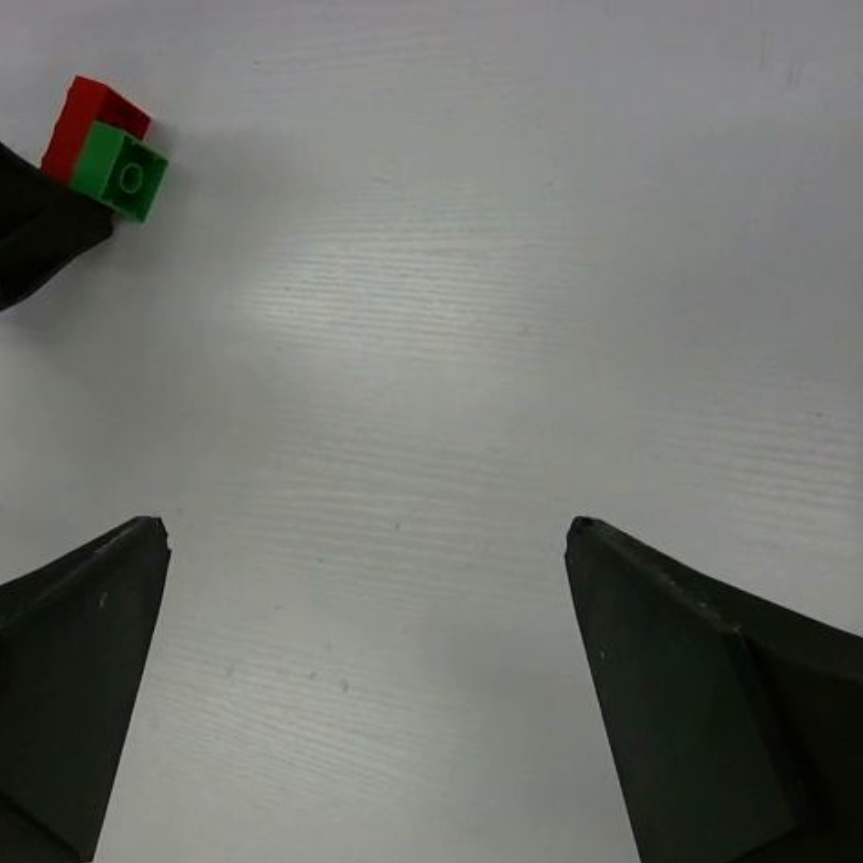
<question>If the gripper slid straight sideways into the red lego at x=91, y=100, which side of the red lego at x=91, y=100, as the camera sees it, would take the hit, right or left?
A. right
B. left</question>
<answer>A</answer>
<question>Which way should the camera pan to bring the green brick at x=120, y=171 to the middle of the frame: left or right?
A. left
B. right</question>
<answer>A</answer>
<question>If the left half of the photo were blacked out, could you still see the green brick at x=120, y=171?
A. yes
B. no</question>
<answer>B</answer>
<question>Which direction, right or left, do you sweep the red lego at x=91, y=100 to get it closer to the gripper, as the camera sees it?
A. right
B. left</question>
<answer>A</answer>
